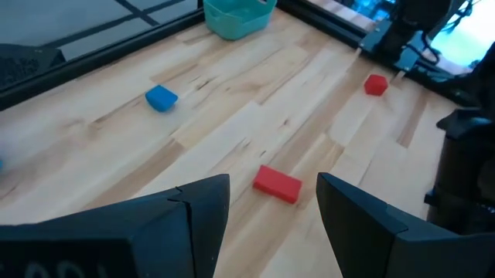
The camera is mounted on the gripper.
Question: Quick check: the small blue cube located at [162, 99] or the red block located at [274, 182], which is closer to the claw?
Answer: the red block

